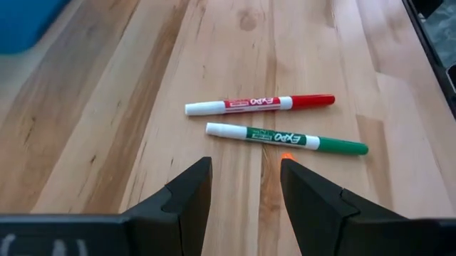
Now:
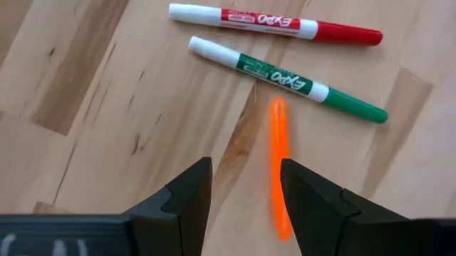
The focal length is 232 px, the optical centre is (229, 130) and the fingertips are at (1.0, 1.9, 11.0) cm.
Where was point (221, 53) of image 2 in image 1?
[233, 129]
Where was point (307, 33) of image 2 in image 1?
[286, 105]
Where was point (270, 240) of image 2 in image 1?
out of view
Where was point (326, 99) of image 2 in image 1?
[320, 145]
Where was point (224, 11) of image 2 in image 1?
[225, 101]
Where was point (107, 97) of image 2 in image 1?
[145, 186]
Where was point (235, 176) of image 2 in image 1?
[276, 234]
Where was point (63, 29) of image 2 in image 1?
[102, 140]
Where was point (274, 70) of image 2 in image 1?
[275, 133]
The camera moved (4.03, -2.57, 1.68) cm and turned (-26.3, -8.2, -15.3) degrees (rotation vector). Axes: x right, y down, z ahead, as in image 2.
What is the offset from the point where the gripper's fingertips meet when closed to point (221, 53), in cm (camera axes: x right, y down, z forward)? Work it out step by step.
In image 1: (233, 129)
Lens distortion: small
Without the rotation = (233, 129) rotated by (26.3, 8.2, 15.3) degrees = (285, 21)
Disparity in x = 285 - 221 = 64 px
Pixels from centre = 285 - 229 = 56 px
Depth = (focal length * move right - pixels from centre * move ahead) / disparity = (232 * 4.03 - 56 * 1.68) / 64 = (934.96 - 94.08) / 64 = 840.88 / 64 = 13.1 cm
Right of the camera = (x - centre x) * depth / focal length = (221 - 229) * 13.1 / 232 = -0.5 cm
Down from the camera = (y - centre y) * depth / focal length = (53 - 130) * 13.1 / 232 = -4.3 cm
From the fingertips = (right, down, depth) - fingertips = (-0.5, -4.3, 13.1) - (1.0, 1.9, 11.0) = (-1.5, -6.2, 2.1) cm
Between the fingers? no
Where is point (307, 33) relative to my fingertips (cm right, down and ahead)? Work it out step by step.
In image 1: (286, 105)
Lens distortion: small
Without the rotation = (286, 105) rotated by (26.3, 8.2, 15.3) degrees = (358, 5)
Disparity in x = 358 - 307 = 51 px
Pixels from centre = 358 - 229 = 129 px
Depth = (focal length * move right - pixels from centre * move ahead) / disparity = (232 * 4.03 - 129 * 1.68) / 51 = (934.96 - 216.72) / 51 = 718.24 / 51 = 14.1 cm
Right of the camera = (x - centre x) * depth / focal length = (307 - 229) * 14.1 / 232 = 4.7 cm
Down from the camera = (y - centre y) * depth / focal length = (33 - 130) * 14.1 / 232 = -5.9 cm
From the fingertips = (right, down, depth) - fingertips = (4.7, -5.9, 14.1) - (1.0, 1.9, 11.0) = (3.7, -7.8, 3.1) cm
Between the fingers? no
